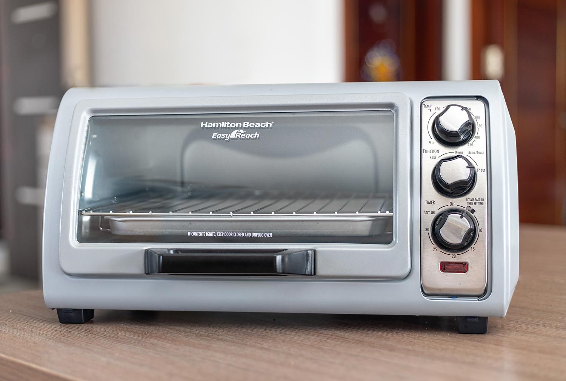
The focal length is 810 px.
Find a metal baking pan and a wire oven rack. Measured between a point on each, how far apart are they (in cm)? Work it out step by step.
Metal baking pan: pixel (249, 225), depth ≈ 71.2 cm
Wire oven rack: pixel (247, 213), depth ≈ 71.9 cm
Gap in the image plane ≈ 1.1 cm
Depth gap = 71.9 − 71.2 = 0.7 cm
Straight-line distance = √(gap in the image plane² + depth gap²) = √(1.1² + 0.7²) = 1.3 cm
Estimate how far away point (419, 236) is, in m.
0.685
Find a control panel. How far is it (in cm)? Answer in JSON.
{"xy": [454, 197], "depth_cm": 68.2}
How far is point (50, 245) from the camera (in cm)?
72.1
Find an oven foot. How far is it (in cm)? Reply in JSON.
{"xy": [74, 316], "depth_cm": 73.0}
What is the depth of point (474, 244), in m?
0.676
